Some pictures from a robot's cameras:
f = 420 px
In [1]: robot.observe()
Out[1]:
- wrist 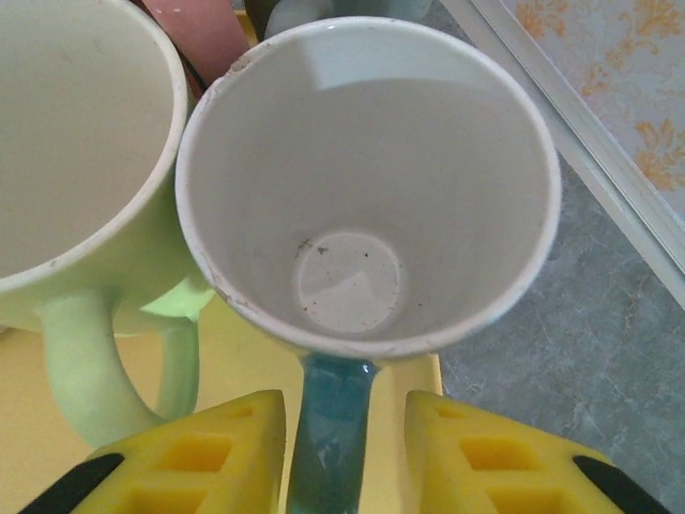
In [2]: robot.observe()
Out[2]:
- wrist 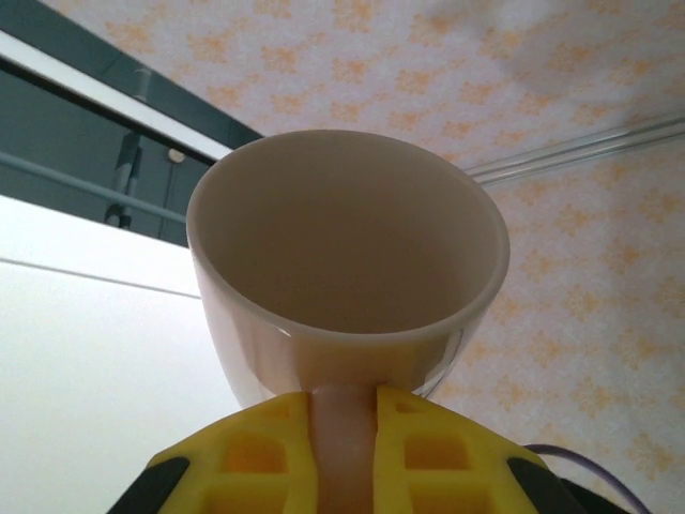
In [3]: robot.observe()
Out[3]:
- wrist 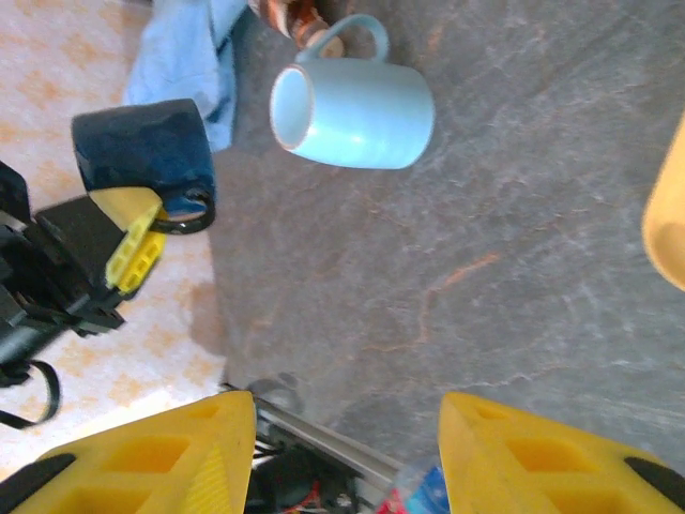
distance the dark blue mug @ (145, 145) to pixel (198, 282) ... 0.534 m
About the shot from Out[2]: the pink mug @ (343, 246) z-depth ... 0.151 m
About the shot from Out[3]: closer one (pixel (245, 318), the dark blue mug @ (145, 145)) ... the dark blue mug @ (145, 145)
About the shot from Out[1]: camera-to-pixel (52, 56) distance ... 0.111 m
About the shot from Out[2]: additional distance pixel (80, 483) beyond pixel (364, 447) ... 1.226 m
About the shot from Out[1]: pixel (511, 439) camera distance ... 0.070 m
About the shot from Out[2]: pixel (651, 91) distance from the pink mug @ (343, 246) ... 0.660 m
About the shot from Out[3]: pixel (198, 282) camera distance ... 0.788 m
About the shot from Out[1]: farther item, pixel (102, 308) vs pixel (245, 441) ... pixel (102, 308)
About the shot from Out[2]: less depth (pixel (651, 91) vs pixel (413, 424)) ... pixel (413, 424)
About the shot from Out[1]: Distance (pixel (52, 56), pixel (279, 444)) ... 0.115 m
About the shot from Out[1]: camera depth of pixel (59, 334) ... 0.085 m
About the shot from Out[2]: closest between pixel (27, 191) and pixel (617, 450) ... pixel (617, 450)
